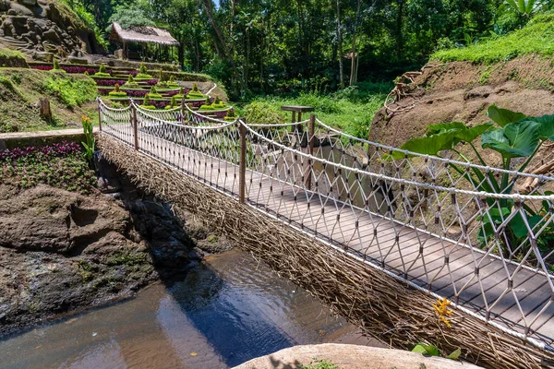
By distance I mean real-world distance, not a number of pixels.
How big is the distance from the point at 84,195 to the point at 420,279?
635 centimetres

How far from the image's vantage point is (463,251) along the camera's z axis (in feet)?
9.79

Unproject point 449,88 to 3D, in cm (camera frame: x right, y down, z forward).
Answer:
(334, -187, 734)

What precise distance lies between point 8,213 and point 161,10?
885 inches

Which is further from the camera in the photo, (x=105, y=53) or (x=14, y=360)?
(x=105, y=53)

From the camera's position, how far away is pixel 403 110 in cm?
758

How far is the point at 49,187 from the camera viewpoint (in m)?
6.64

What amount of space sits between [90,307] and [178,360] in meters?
1.93

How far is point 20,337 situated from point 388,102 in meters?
8.03

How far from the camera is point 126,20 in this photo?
2236 cm

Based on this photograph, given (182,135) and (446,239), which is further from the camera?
(182,135)

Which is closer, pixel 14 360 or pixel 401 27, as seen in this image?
pixel 14 360

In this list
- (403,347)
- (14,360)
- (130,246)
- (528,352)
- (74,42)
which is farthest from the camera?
(74,42)

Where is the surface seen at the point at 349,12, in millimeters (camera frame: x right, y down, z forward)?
(3719, -8835, 19406)

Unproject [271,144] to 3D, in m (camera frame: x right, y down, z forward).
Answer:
(-0.05, -0.38, 3.56)

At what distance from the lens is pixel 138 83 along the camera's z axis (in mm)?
16422

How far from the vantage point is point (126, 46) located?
22906 millimetres

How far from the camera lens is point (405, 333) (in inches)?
92.6

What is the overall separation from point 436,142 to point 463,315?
1.57m

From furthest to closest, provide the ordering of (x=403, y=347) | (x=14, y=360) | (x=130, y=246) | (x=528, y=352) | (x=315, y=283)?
(x=130, y=246) > (x=14, y=360) > (x=315, y=283) > (x=403, y=347) > (x=528, y=352)

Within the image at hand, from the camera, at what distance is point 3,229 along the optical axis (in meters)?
5.88

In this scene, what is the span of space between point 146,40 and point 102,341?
20070 mm

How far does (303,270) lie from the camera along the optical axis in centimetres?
288
